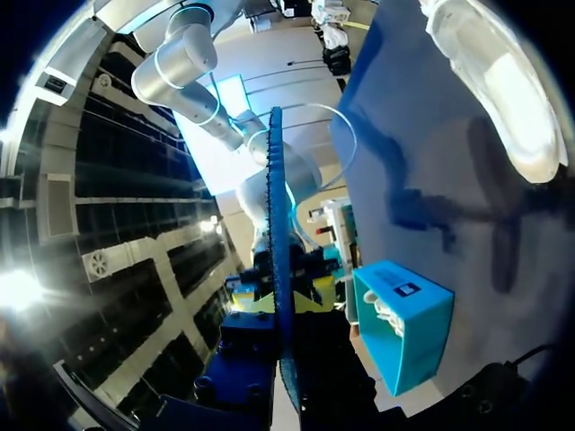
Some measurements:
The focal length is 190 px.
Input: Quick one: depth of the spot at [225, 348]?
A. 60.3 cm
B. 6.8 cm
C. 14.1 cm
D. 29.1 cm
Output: B
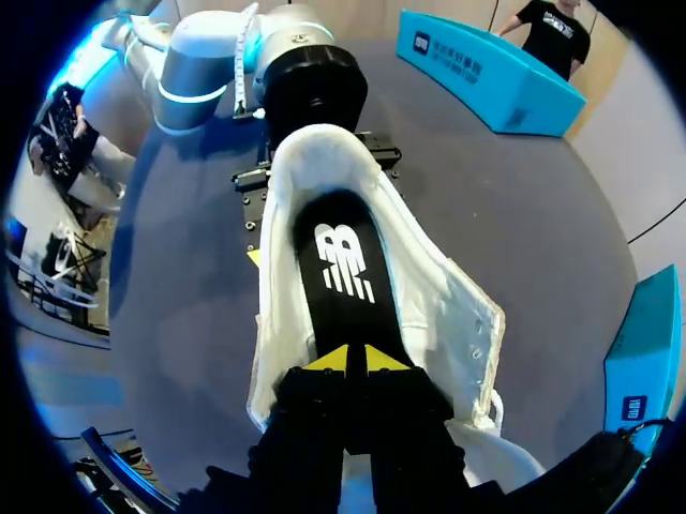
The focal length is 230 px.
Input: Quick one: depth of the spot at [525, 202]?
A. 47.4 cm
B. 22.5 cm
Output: B
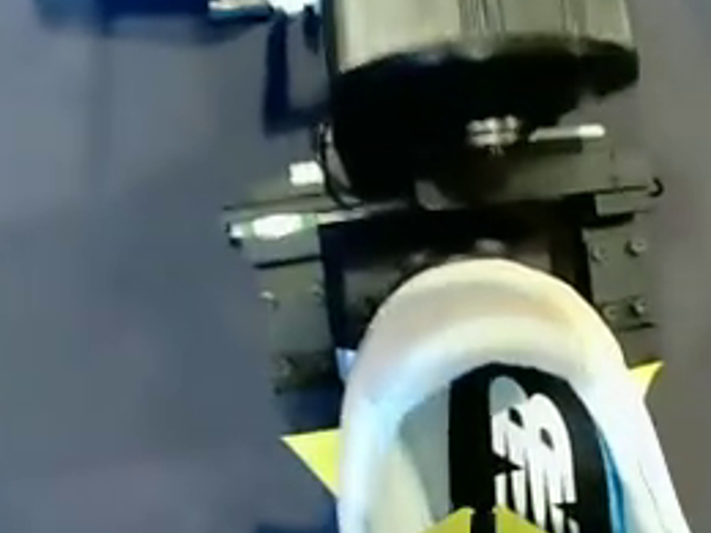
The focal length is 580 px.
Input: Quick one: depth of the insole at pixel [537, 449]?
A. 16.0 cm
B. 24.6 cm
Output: A
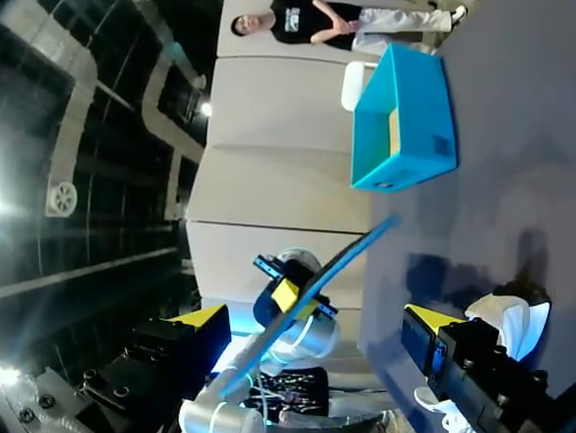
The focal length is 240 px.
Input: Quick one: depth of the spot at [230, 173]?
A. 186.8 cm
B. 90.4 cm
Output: A
